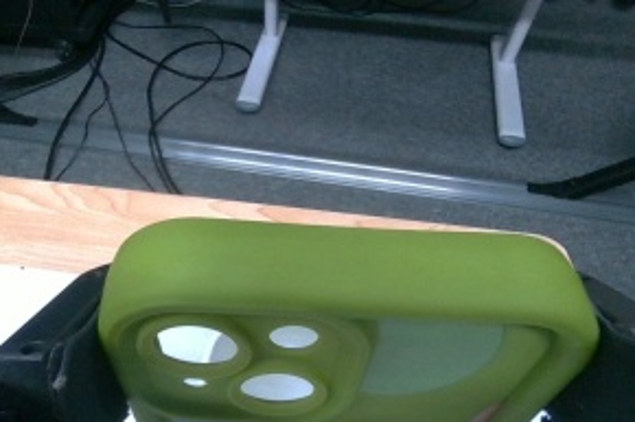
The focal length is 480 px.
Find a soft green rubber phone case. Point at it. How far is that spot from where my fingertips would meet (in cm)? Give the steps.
Where the fingertips would meet: pixel (317, 289), depth ≈ 11.2 cm
Soft green rubber phone case: pixel (340, 357), depth ≈ 7.4 cm
Forward = object depth − fingertip depth = 7.4 − 11.2 = -3.8 cm
Right of the fingertips ≈ 0.1 cm
Down from the fingertips ≈ 0.8 cm
Straight-line distance = √(forward² + right² + down²) = √((-3.8)² + 0.1² + 0.8²) = 3.9 cm
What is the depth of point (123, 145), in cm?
130.8
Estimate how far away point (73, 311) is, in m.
0.07
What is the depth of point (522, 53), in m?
1.54
